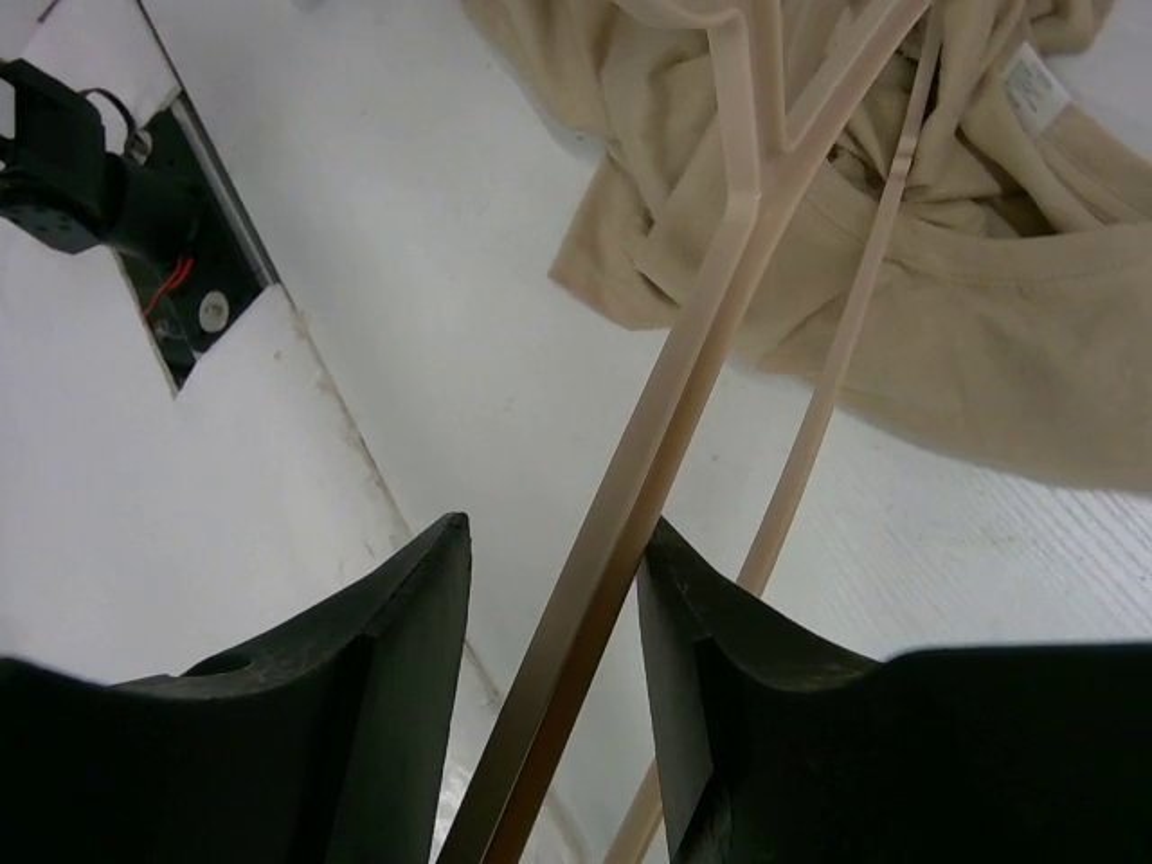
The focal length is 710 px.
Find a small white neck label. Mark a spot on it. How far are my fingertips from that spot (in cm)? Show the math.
Where the fingertips would meet: at (554, 529), depth ≈ 14.9 cm
Small white neck label: at (1037, 98), depth ≈ 29.5 cm
Forward = object depth - fingertip depth = 29.5 - 14.9 = 14.6 cm
Right of the fingertips ≈ 19.7 cm
Down from the fingertips ≈ -16.2 cm
Total distance = √(forward² + right² + down²) = √(14.6² + 19.7² + (-16.2)²) = 29.4 cm
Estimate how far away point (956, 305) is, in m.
0.274
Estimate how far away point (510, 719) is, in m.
0.115
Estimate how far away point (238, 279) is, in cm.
50.1
